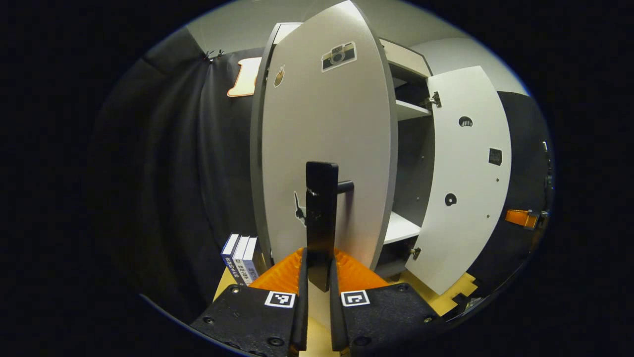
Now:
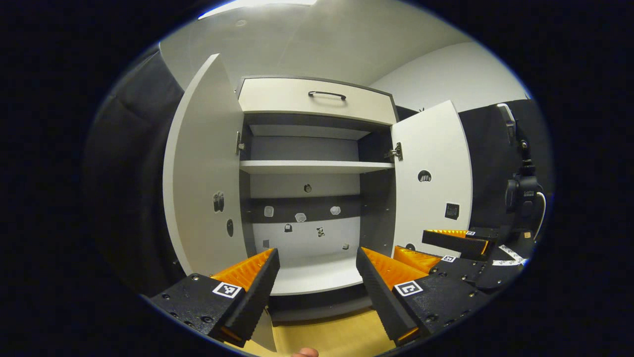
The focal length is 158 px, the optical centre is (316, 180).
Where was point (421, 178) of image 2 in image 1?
[462, 123]
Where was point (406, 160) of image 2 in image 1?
[445, 107]
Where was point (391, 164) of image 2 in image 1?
[429, 111]
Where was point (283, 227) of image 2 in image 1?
hidden
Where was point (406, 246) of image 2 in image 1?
[446, 196]
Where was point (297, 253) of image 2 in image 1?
hidden
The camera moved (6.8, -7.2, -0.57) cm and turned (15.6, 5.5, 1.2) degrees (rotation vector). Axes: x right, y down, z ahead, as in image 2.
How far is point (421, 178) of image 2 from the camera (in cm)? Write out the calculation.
Match in image 1: (462, 123)
Lens distortion: too large to triangulate
Depth by eye: about 29.3 cm
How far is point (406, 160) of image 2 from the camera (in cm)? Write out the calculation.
Match in image 1: (445, 107)
Lens distortion: too large to triangulate
Depth by eye: about 34.0 cm
